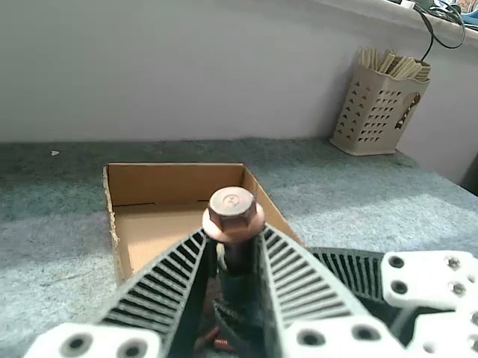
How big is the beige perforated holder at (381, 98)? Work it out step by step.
Real size ≈ 15.0 cm
Opposite edges: (364, 154), (392, 77)
Size in pixels = √((392 - 364)² + (154 - 77)²) = 82 px
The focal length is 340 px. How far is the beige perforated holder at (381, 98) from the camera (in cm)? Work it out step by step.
Depth = focal length · real size / size in pixels = 340 · 15.0 / 82 = 62.2 cm
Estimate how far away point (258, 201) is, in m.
0.370
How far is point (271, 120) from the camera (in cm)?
60.9
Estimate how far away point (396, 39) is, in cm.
64.4
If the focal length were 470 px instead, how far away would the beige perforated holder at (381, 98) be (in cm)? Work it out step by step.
Depth = focal length · real size / size in pixels = 470 · 15.0 / 82 = 86.0 cm
